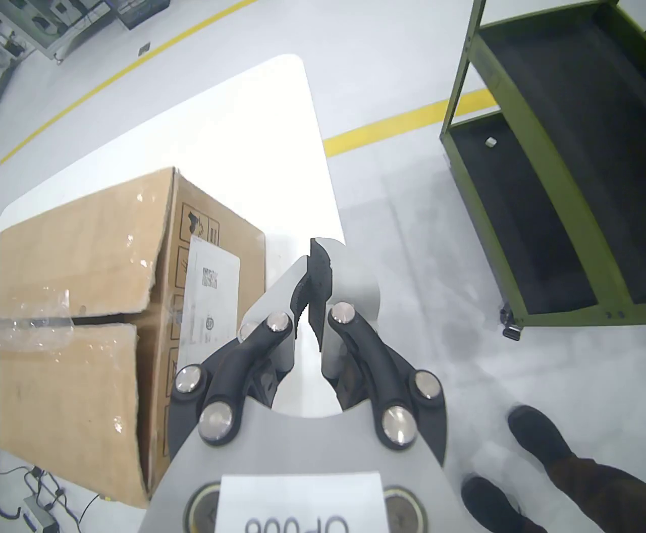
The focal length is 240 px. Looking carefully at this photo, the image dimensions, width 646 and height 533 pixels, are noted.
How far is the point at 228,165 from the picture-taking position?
404 mm

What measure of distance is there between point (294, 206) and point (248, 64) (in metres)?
1.59

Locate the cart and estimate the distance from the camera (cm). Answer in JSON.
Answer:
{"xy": [554, 175], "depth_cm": 41.1}

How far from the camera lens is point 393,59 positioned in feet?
3.81

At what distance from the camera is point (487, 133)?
2.425ft

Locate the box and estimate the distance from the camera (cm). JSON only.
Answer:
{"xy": [76, 283], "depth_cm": 19.9}

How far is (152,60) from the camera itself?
1771mm

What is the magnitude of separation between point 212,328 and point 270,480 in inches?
7.89

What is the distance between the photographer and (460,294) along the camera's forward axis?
0.77 metres

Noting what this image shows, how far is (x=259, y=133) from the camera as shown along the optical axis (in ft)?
1.32

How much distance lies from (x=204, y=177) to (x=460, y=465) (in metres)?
1.02

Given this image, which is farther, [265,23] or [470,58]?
[265,23]

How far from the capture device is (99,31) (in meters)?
2.28

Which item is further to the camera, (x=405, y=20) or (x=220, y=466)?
(x=405, y=20)

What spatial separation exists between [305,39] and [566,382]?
1979mm

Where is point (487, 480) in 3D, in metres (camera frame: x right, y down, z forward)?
(0.497, 0.658, 0.619)

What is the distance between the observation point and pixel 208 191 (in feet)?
1.32

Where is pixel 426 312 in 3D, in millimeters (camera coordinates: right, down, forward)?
(365, 195, 789)

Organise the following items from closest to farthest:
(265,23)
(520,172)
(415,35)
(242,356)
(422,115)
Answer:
(242,356) < (520,172) < (422,115) < (415,35) < (265,23)
